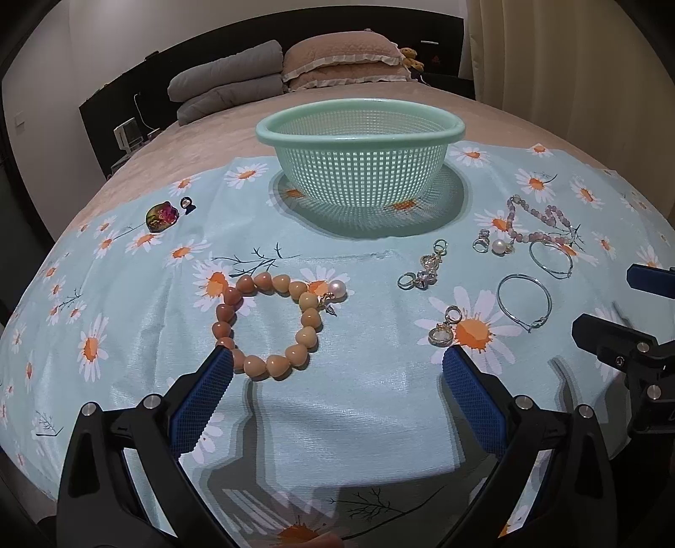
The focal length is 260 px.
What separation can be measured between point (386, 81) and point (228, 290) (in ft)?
4.656

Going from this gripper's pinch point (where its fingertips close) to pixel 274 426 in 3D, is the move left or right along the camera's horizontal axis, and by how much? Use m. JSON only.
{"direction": "left", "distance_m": 0.032}

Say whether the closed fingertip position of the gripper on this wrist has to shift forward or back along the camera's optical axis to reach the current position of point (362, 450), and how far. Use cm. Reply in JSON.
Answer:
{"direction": "back", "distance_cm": 2.7}

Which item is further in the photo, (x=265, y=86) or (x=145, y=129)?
(x=145, y=129)

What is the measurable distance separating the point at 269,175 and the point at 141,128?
178.5 centimetres

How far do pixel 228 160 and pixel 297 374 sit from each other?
370mm

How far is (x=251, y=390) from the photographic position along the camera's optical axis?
0.417 feet

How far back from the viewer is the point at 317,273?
182mm

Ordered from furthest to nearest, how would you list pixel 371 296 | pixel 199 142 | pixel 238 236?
1. pixel 199 142
2. pixel 238 236
3. pixel 371 296

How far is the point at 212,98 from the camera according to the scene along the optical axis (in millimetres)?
993

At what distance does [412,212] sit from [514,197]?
0.134 m

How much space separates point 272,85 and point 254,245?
128.8 cm

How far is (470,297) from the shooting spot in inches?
6.10

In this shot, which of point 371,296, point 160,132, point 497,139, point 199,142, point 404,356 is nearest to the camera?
point 404,356

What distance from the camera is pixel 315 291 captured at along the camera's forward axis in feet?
0.563

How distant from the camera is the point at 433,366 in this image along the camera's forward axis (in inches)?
5.03

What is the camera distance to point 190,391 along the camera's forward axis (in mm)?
72

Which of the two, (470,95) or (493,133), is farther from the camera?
(470,95)

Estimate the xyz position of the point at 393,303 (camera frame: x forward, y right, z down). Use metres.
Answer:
(0.160, 0.035, 0.018)

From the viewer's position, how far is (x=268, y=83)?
1.035 metres

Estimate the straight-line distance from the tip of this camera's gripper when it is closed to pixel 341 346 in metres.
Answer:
0.014

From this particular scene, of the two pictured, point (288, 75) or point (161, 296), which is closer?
point (161, 296)

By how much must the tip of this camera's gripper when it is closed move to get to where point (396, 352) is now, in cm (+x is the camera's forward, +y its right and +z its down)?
(0.6, 3.3, 0.8)

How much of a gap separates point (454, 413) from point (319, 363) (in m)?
0.078

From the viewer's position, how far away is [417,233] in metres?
0.209

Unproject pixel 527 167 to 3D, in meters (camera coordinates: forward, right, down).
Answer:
(0.276, 0.273, -0.155)

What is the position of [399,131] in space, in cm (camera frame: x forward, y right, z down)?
(29.9, 8.2, -18.8)
